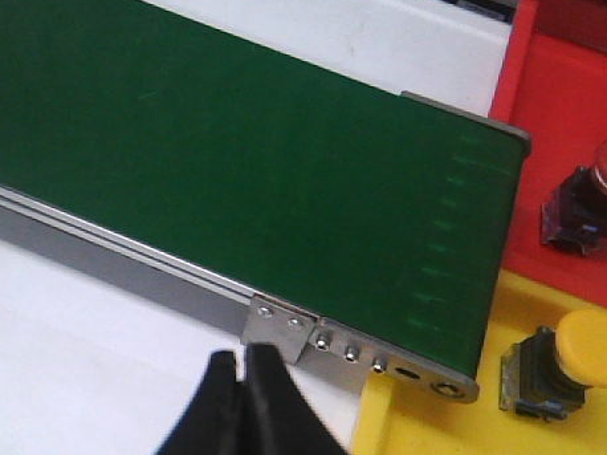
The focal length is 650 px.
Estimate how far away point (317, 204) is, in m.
0.342
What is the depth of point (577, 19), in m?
0.490
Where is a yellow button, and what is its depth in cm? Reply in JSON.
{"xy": [595, 349], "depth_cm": 30.7}
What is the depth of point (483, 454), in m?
0.353
